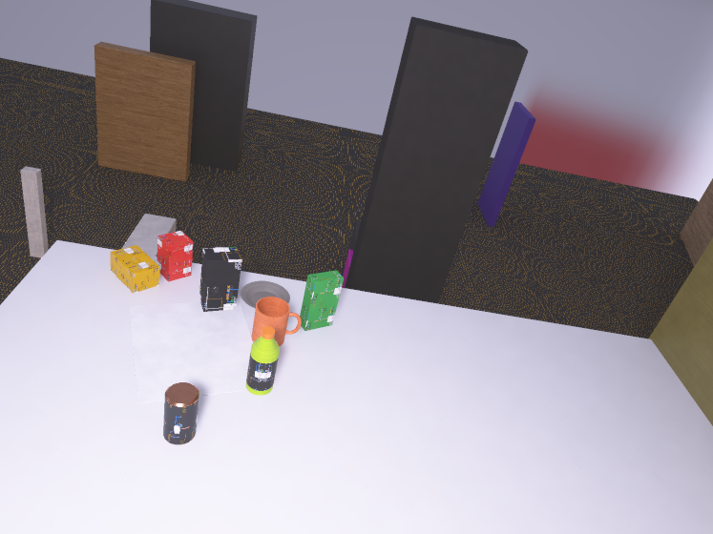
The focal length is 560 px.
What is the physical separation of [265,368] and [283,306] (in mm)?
244

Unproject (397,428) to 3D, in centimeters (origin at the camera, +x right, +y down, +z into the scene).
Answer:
(9.7, 38.2, 132.3)

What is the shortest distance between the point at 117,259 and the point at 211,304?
0.289m

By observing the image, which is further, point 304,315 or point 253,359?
point 304,315

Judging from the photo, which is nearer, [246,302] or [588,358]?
[246,302]

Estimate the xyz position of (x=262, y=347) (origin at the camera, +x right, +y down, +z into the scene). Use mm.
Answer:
(-209, 181, 1252)

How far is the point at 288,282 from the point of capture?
172.7 centimetres

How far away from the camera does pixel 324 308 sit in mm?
1537

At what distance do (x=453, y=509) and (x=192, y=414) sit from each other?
0.575 m

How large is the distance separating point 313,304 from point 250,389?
30.0 cm

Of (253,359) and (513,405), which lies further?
(513,405)

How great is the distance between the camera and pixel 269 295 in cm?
164.6

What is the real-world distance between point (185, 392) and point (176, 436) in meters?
0.098

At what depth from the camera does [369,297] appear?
1.755 meters

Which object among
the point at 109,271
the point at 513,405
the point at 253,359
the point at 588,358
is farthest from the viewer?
the point at 588,358

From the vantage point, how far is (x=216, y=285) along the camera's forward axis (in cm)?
148.9

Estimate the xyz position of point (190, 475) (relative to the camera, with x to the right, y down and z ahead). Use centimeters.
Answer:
(-32.8, 41.2, 110.6)

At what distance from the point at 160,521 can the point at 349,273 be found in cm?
191.7

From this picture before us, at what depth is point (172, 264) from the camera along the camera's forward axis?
1580 millimetres

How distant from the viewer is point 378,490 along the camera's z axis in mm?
1169

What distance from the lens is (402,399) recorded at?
4.622 feet

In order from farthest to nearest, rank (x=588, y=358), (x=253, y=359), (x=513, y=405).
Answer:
1. (x=588, y=358)
2. (x=513, y=405)
3. (x=253, y=359)

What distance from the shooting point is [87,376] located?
1257 mm
